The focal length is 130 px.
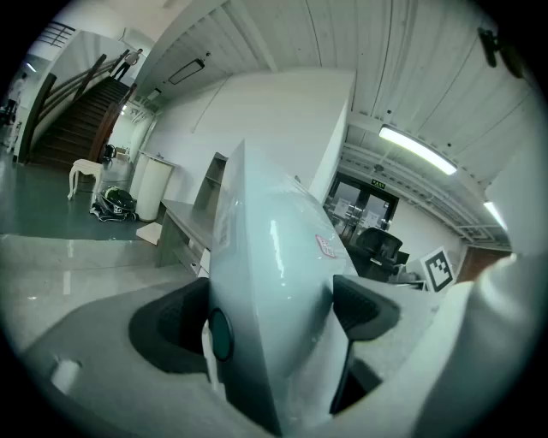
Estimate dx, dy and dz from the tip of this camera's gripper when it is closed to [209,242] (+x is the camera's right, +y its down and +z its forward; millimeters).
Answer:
(-400, 95, 614)

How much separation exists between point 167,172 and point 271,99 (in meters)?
1.463

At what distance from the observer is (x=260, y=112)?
1.161m

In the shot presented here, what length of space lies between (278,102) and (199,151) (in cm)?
115.1

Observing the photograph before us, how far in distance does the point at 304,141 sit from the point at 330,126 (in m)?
0.275

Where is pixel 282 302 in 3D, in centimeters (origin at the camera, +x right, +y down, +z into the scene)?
(0.5, 4.5, 6.2)

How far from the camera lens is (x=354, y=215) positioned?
3.137 metres

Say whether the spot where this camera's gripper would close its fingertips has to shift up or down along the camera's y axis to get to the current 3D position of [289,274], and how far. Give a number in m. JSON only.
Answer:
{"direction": "up", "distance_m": 0.018}

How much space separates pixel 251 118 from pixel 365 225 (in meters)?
3.472

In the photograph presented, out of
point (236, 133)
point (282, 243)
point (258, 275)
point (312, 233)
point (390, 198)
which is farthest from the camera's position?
point (390, 198)

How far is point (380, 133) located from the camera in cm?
115.3

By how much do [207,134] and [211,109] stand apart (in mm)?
522

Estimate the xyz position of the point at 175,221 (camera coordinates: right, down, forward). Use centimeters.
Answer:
(-76.8, 2.5, 85.7)

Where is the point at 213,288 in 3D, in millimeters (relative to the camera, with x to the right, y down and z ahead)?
(-41, 47, 75)

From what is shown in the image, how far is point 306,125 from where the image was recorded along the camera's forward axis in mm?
984

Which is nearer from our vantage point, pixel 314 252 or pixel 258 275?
pixel 258 275

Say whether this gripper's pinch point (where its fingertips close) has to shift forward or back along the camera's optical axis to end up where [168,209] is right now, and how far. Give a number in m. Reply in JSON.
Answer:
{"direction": "forward", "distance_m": 0.769}

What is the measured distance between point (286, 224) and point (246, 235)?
38 millimetres

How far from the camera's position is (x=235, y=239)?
0.078 meters

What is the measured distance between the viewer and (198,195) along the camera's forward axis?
119.4 centimetres

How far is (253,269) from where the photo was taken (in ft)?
0.205

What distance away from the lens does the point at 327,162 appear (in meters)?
1.179

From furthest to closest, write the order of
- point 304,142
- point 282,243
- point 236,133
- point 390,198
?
point 390,198 → point 236,133 → point 304,142 → point 282,243

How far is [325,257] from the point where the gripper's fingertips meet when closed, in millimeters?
44

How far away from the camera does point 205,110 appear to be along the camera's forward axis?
1534 mm

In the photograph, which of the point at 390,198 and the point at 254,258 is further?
the point at 390,198

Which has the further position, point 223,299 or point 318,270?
point 318,270
